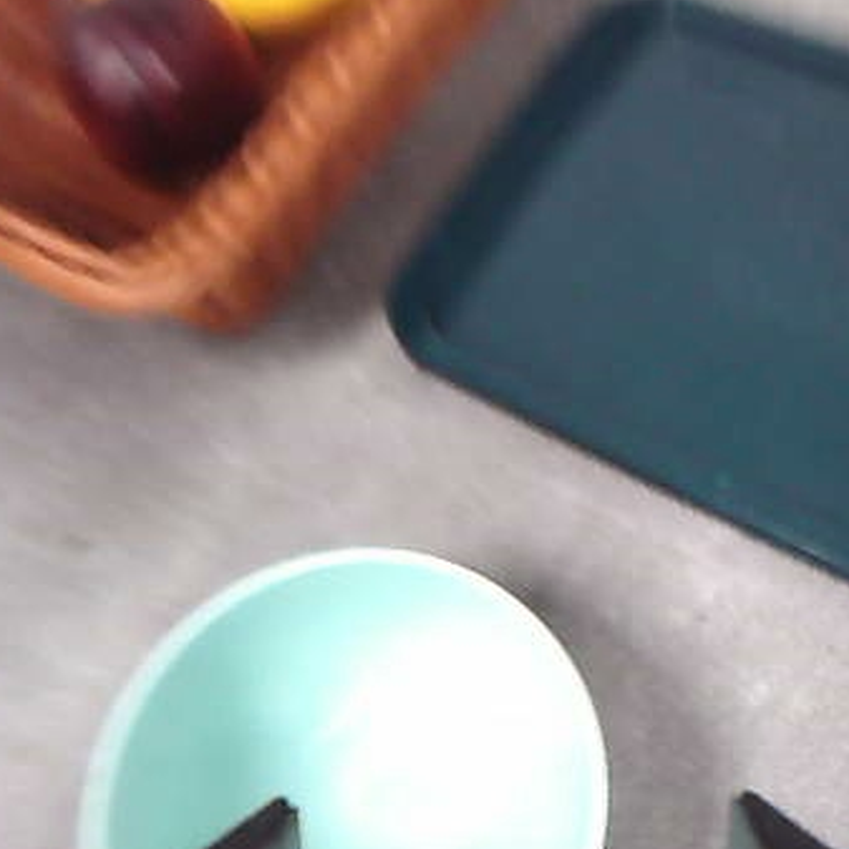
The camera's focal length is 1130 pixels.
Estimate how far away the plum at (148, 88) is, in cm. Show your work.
Actual size: about 6.2 cm
Edges: (76, 108), (258, 58)
Size in the image = sqrt((258 - 76)^2 + (108 - 58)^2) = 189 px
Depth = focal length * actual size / size in the image = 1130 * 6.2 / 189 = 37.1 cm
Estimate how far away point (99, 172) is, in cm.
41.3
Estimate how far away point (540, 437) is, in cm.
34.5
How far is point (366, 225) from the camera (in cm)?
39.0
